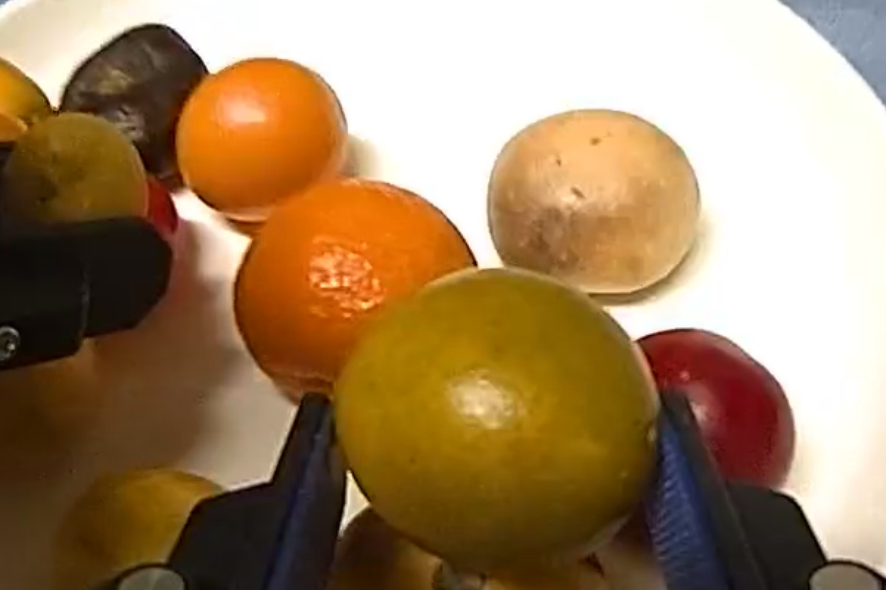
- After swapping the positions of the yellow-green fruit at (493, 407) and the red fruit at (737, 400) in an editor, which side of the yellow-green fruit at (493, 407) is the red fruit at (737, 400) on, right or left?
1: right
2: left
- 2
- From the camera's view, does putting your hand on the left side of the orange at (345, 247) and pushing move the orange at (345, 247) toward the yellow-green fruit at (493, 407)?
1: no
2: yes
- 2
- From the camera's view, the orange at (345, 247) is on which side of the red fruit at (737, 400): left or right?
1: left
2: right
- 1
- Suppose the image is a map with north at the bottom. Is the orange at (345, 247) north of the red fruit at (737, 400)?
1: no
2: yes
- 1
